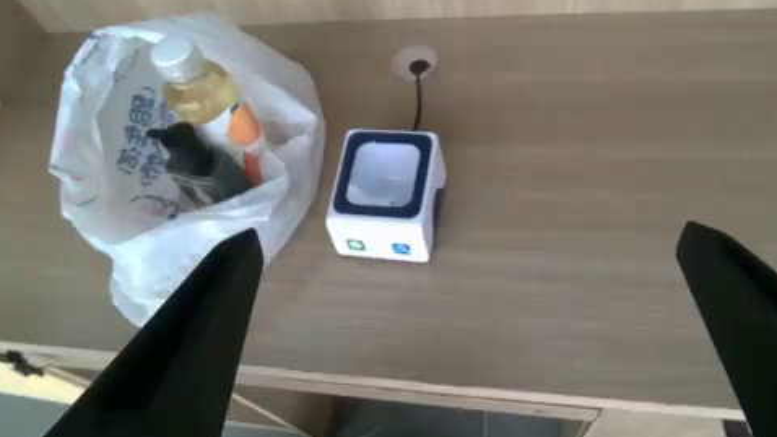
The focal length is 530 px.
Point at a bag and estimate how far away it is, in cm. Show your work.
Position in the image: (119, 192)
Edge pixels: (61, 206), (313, 81)
Size in pixels = √((313 − 61)² + (206 − 81)²) = 281 px
Real size ≈ 29.1 cm
Distance = focal length × real size ÷ size in pixels = 530 × 29.1 ÷ 281 = 54.9 cm
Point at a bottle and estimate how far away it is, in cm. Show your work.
Position in the image: (202, 91)
Edge pixels: (196, 126), (236, 86)
Size in pixels = √((236 − 196)² + (126 − 86)²) = 57 px
Real size ≈ 5.1 cm
Distance = focal length × real size ÷ size in pixels = 530 × 5.1 ÷ 57 = 47.4 cm
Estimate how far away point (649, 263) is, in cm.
48.7
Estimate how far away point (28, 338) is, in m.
0.541
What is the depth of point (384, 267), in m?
0.522
